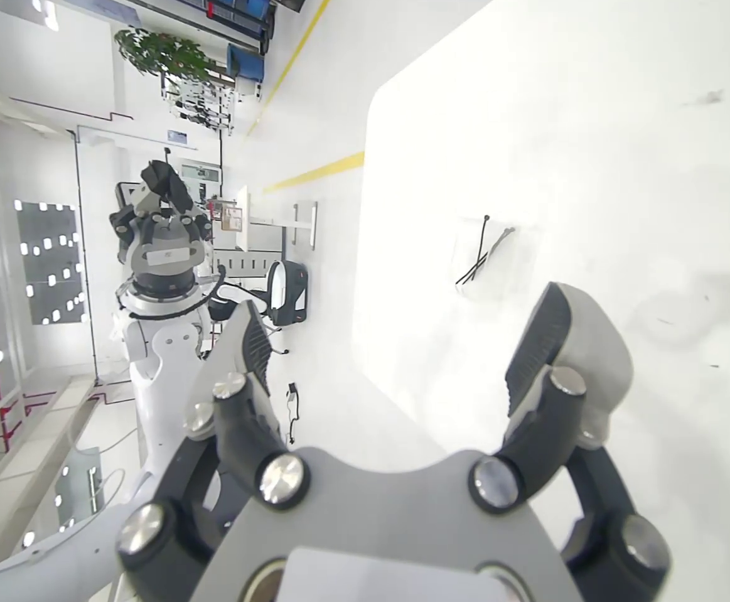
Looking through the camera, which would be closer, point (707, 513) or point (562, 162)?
point (707, 513)

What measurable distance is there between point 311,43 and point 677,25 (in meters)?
3.690

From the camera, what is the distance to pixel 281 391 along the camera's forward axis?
164.30 inches

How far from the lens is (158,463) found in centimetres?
46.9

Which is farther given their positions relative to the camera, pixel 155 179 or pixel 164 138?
pixel 164 138

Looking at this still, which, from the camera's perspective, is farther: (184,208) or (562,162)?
(184,208)

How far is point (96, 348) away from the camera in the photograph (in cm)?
702.5

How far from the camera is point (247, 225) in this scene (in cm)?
262.0

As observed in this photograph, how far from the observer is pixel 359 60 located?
1.948m

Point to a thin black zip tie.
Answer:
(167, 155)

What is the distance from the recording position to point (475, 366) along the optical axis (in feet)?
1.177

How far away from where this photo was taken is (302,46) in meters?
3.050

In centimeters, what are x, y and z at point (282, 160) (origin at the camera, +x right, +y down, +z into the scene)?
(-111.4, -196.1, 385.4)

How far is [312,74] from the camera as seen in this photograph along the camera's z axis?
279.6 centimetres

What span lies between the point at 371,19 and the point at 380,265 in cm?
224.3

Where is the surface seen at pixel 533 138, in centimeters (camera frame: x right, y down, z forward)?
(18.2, -17.5, 27.1)

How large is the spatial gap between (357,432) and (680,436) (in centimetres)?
230.9

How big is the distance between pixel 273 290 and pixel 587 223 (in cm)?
309.4
